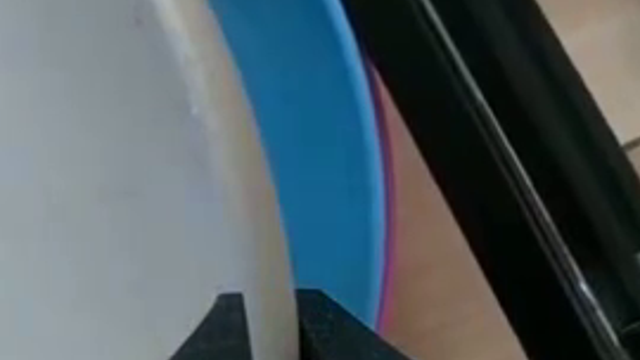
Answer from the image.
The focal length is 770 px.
In this image, which is closer: the surface at (164, 328) or the surface at (586, 145)?
surface at (164, 328)
what depth is the surface at (546, 67) at
I need it in mm. A rough figure will do. Number only.
295
Which one is less deep in the scene, the surface at (631, 39) or the magenta plate at (375, 219)?
magenta plate at (375, 219)
how far away is the surface at (546, 67) from the magenta plate at (375, 219)
I need it in mm. A rough figure will do. Number only.
174
